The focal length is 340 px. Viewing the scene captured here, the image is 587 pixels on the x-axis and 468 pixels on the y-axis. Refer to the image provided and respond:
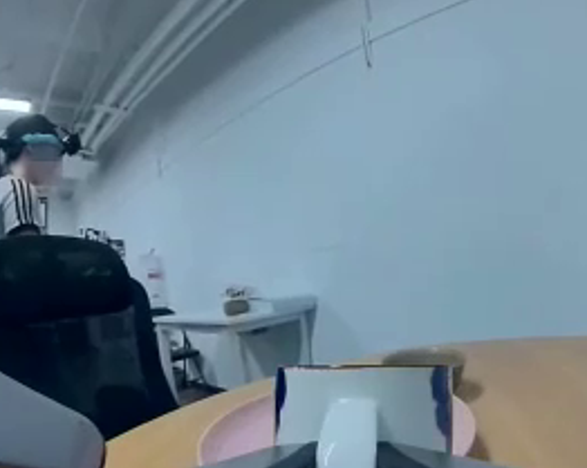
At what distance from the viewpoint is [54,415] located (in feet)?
0.288

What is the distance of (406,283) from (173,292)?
7.636ft

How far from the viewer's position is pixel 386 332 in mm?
1513

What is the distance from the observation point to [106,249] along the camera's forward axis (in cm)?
75.0

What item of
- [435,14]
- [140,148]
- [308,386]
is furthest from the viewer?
[140,148]

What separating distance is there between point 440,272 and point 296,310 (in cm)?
78.6

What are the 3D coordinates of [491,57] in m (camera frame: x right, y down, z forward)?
(0.832, -0.807, 1.248)

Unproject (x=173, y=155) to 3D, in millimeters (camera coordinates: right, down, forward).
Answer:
(-1146, -751, 3207)

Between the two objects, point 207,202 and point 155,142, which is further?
point 155,142

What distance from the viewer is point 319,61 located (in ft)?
6.502

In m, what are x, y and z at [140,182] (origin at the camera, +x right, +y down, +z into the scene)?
(-1.726, -0.593, 3.748)

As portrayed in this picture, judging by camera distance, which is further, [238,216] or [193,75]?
[193,75]

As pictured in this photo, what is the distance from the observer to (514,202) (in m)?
1.150

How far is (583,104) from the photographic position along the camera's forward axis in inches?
38.13

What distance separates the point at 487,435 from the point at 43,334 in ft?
2.553

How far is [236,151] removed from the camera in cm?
249.8

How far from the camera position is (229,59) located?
2723 millimetres

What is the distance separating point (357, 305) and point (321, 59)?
1.483 meters

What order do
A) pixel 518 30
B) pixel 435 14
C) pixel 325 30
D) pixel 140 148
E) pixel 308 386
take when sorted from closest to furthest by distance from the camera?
pixel 308 386 → pixel 518 30 → pixel 435 14 → pixel 325 30 → pixel 140 148

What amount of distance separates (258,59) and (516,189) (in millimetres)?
2046

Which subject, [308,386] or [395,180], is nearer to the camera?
[308,386]

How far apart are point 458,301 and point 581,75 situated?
3.494ft

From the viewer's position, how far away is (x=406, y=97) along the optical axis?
154.1 cm
